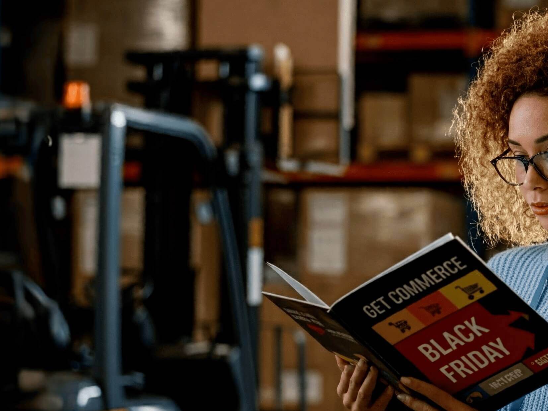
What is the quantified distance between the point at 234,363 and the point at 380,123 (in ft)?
9.08

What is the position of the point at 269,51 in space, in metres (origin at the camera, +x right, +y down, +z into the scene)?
(-0.02, -0.80, 6.05)

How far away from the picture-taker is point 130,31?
6634 mm

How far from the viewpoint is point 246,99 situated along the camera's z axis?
16.4 feet

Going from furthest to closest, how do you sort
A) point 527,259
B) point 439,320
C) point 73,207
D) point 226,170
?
point 73,207 → point 226,170 → point 527,259 → point 439,320

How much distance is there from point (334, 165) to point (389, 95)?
1004 millimetres

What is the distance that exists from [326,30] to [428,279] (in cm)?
477

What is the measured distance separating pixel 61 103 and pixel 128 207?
5.46ft

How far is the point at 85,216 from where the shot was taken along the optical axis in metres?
6.43

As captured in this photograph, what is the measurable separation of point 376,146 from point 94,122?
11.1 ft

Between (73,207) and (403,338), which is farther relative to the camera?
(73,207)

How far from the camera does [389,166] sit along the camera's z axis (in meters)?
6.64

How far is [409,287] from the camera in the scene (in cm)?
140

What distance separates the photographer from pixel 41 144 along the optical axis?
146 inches

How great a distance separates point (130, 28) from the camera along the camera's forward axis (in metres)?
6.63

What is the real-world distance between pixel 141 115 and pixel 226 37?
268 cm

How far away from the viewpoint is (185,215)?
4296 mm

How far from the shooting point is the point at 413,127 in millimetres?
6664

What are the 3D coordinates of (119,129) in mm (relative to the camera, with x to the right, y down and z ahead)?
(-452, -224, 3468)

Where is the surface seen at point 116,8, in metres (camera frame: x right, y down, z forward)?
(-0.88, -1.11, 6.65)

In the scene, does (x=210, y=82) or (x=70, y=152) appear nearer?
(x=70, y=152)

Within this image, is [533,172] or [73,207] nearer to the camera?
[533,172]

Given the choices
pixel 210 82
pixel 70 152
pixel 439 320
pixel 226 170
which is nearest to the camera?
pixel 439 320
